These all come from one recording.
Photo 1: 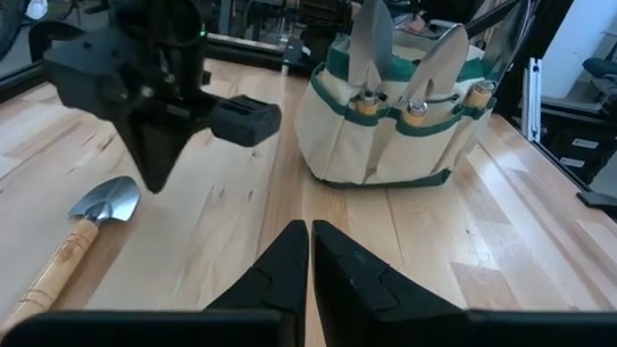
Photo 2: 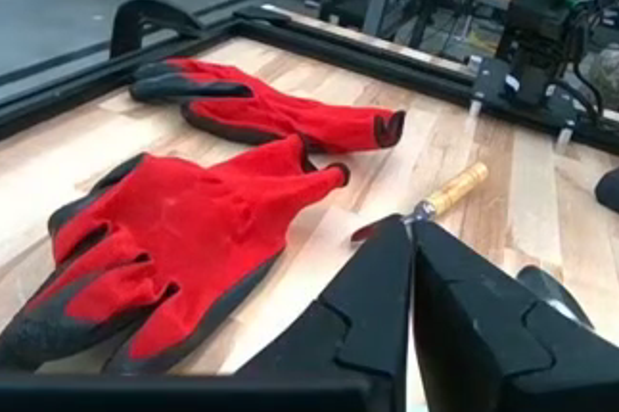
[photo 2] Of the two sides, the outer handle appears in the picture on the right.
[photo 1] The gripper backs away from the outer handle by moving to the right.
